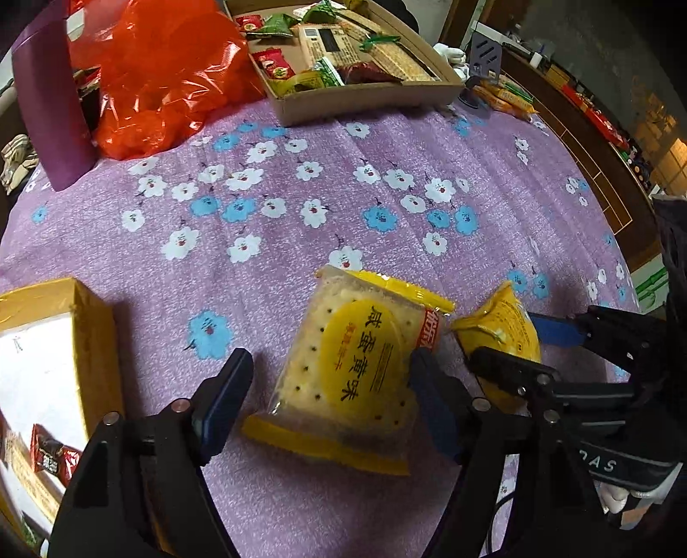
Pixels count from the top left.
Q1. What's the camera depth reading for the surface at (383, 312)? Report lengths in inches.
A1. about 5.0 inches

Q2. Is the separation between the surface at (445, 460) and the camera under 2.1 inches? Return a boolean.
A2. false

Q3. At what distance from the camera does the surface at (556, 307) appear? Report lengths in inches.
A3. about 6.5 inches

Q4. How far is the surface at (213, 315) located from the surface at (245, 469)? Report lengths in inches.
A4. about 3.3 inches

